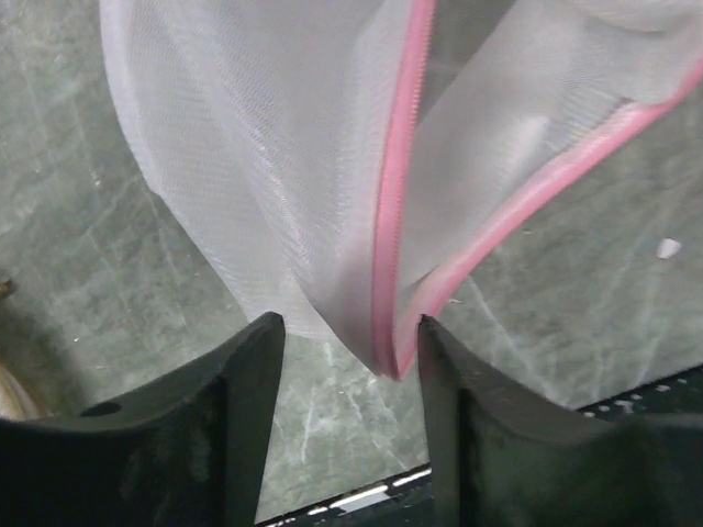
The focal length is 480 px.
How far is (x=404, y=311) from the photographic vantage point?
0.661 feet

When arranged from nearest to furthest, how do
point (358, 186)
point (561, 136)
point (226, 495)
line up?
point (226, 495) → point (358, 186) → point (561, 136)

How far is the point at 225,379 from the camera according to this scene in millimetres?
91

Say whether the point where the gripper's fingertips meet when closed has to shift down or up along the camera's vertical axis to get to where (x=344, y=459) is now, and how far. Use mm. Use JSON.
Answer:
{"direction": "down", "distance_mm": 89}

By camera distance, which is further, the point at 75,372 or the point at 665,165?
the point at 75,372

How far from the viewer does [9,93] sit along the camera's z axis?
190mm

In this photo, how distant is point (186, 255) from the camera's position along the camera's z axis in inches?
8.48

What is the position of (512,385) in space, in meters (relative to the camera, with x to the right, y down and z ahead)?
(0.030, 0.023, 0.088)

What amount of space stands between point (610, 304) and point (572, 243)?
0.131 feet

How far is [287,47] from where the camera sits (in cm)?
13.1

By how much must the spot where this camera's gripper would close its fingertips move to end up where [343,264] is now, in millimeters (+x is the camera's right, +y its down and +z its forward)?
(-2, -18, -25)

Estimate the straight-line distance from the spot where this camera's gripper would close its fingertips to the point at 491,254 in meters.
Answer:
0.096

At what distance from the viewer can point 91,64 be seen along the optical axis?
186 millimetres

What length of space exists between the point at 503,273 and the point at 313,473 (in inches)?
5.98

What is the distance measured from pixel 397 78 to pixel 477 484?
0.293ft

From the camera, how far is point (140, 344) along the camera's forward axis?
0.762 feet

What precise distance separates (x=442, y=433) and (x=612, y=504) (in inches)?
2.40

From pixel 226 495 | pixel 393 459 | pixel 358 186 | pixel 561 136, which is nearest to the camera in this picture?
pixel 226 495

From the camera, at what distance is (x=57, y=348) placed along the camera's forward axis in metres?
0.233

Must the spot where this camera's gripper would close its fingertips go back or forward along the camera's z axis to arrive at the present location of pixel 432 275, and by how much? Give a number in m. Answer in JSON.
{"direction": "forward", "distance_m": 0.051}

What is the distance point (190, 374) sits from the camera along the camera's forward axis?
0.094 m

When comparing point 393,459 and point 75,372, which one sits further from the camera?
point 393,459

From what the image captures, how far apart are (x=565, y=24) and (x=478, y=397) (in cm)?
15.2

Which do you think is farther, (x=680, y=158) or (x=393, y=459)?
(x=393, y=459)

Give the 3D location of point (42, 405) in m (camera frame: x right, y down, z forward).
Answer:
(-0.149, 0.069, 0.232)

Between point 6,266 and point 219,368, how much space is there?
6.99 inches

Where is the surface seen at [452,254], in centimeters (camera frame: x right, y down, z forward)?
(4.3, -0.4, 19.9)
